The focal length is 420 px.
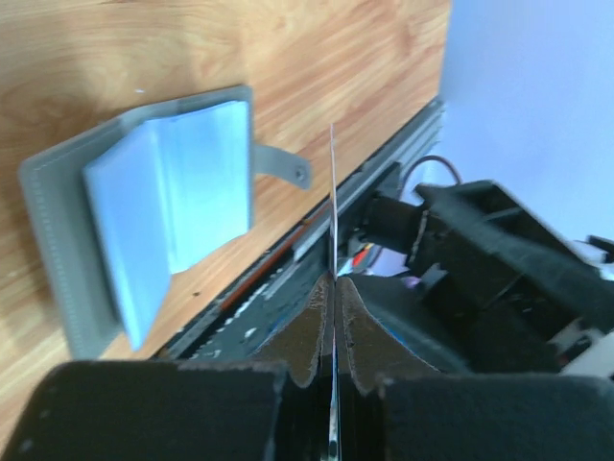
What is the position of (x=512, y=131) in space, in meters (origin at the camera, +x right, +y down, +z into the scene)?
(0.340, -0.164, 0.660)

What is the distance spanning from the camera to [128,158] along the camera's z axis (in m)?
0.182

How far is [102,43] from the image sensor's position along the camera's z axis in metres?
0.186

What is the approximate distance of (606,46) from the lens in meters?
0.532

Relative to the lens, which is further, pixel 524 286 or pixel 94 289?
pixel 524 286

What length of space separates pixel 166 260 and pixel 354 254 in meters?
0.307

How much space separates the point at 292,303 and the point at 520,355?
249mm

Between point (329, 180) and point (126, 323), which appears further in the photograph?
point (329, 180)

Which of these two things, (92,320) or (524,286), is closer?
(92,320)

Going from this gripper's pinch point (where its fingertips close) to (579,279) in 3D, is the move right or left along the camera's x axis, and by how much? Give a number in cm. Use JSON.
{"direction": "right", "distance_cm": 12.5}

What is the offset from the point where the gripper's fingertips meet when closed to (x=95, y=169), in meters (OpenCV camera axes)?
(-0.087, -0.041, 0.009)

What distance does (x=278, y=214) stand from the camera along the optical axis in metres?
0.358

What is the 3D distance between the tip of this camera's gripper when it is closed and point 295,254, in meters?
0.264

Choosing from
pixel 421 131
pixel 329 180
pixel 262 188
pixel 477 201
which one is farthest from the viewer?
pixel 421 131

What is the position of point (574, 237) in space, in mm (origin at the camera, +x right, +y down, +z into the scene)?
(477, 13, 701)

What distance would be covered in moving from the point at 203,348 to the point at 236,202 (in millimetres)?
124

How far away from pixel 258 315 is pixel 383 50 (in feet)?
0.970

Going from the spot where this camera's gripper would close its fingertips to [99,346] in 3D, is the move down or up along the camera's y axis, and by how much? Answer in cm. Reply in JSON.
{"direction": "down", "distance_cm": 3.4}

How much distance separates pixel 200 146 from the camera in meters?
0.239

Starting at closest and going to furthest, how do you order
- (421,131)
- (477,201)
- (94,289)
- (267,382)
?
1. (267,382)
2. (94,289)
3. (477,201)
4. (421,131)

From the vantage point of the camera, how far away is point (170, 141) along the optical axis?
220 mm

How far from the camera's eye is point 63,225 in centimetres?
15.9

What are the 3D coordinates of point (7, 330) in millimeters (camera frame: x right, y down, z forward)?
(-133, 45, 192)

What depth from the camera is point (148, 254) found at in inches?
8.18

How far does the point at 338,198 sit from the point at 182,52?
0.261 metres

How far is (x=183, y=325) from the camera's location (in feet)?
0.976

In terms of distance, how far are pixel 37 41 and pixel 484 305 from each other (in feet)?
0.810
